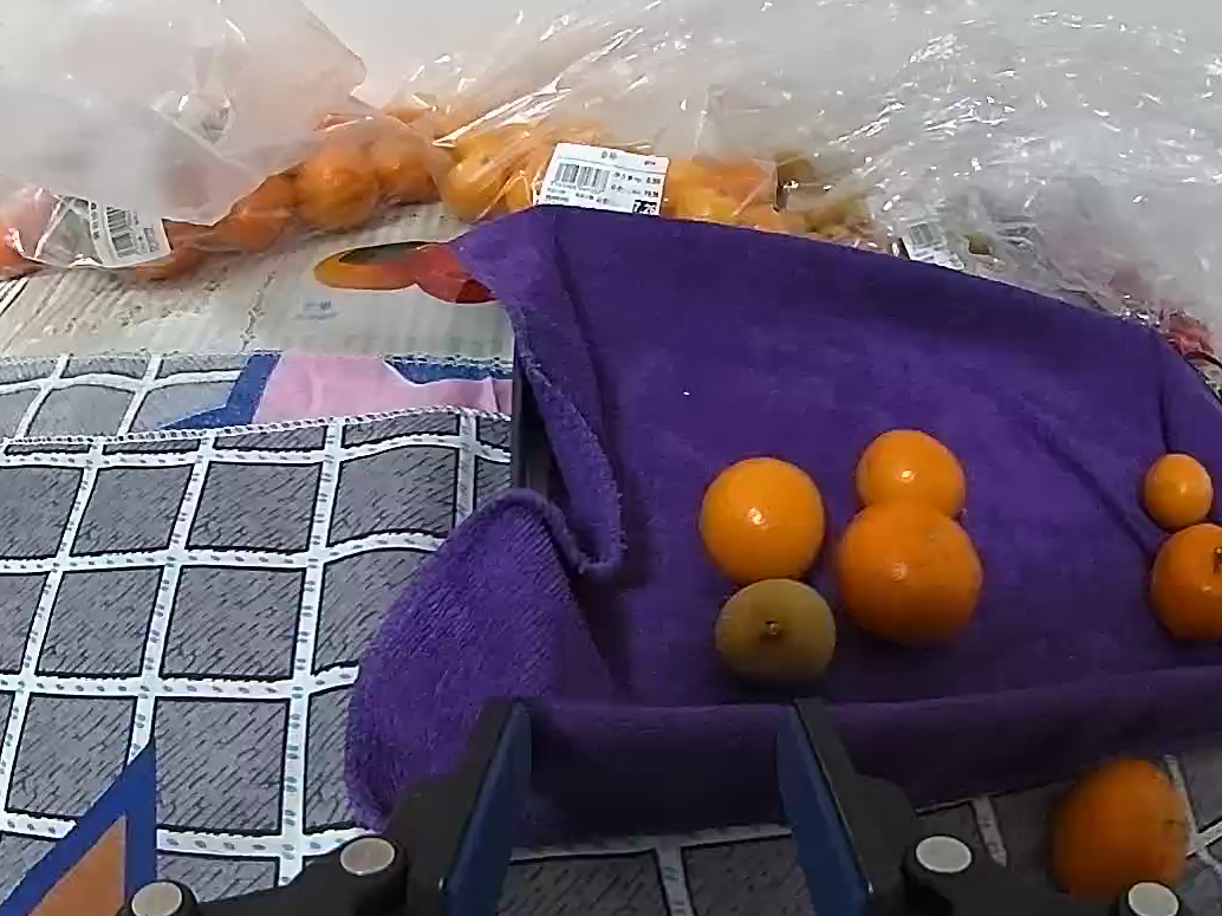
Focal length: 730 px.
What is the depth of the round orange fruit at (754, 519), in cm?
18.4
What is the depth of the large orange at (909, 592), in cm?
19.0
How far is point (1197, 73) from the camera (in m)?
0.20
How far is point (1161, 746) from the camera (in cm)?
17.6
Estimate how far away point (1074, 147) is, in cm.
26.8
